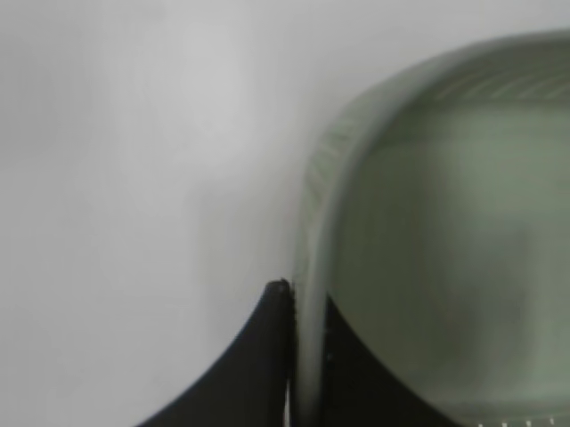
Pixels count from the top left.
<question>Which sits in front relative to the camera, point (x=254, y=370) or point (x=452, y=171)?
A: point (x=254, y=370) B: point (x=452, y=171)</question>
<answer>A: point (x=254, y=370)</answer>
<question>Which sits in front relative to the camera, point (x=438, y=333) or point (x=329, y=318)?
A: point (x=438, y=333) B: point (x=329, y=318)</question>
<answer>B: point (x=329, y=318)</answer>
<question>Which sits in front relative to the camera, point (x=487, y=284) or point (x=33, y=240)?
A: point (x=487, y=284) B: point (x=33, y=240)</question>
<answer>A: point (x=487, y=284)</answer>
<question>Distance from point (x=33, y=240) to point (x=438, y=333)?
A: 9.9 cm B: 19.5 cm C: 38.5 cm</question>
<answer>B: 19.5 cm</answer>
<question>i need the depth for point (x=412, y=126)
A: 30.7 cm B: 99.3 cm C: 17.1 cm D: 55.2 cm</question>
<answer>C: 17.1 cm</answer>
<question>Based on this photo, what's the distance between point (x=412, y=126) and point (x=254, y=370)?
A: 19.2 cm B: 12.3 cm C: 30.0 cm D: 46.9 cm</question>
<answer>B: 12.3 cm</answer>
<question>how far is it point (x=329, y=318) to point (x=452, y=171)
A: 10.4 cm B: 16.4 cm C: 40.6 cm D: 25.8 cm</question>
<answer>A: 10.4 cm</answer>
